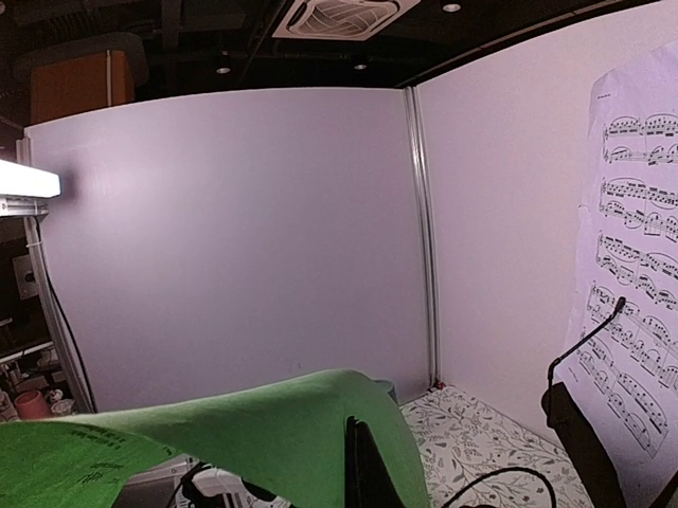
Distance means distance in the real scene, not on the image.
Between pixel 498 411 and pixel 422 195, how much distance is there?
0.670 metres

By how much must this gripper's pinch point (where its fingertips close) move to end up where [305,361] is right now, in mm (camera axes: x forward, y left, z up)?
(858, 99, -246)

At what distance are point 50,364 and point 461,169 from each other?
1.215m

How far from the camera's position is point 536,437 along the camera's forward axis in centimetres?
74.8

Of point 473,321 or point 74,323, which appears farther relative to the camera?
point 473,321

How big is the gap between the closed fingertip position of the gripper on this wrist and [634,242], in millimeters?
254

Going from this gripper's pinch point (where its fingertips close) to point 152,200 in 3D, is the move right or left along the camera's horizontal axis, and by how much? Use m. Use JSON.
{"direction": "left", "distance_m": 0.434}

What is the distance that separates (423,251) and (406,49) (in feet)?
10.697

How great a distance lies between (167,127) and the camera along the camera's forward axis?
734mm

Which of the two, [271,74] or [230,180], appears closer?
[230,180]

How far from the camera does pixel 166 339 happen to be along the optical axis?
0.789 meters

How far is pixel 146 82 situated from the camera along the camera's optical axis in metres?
2.883

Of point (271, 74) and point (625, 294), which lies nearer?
point (625, 294)

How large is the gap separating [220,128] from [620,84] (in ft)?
2.594

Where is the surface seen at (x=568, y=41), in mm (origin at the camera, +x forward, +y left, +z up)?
(505, -425, 394)

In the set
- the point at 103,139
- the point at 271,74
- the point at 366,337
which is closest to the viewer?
the point at 103,139

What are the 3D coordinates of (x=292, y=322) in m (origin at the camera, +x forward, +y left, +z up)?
(0.923, 0.126, -0.183)

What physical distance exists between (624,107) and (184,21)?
3.143 meters

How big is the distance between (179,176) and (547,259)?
84.2cm

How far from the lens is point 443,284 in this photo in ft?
3.433

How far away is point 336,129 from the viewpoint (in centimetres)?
91.2

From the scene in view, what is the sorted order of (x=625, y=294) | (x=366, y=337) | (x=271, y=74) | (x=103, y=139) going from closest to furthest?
(x=625, y=294), (x=103, y=139), (x=366, y=337), (x=271, y=74)

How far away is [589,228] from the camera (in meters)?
0.273

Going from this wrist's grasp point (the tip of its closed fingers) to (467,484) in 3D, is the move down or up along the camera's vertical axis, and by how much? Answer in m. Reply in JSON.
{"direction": "down", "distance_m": 0.467}

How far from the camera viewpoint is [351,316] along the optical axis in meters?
0.996

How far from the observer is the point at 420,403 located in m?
1.015

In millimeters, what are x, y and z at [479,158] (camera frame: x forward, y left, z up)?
(820, -337, 229)
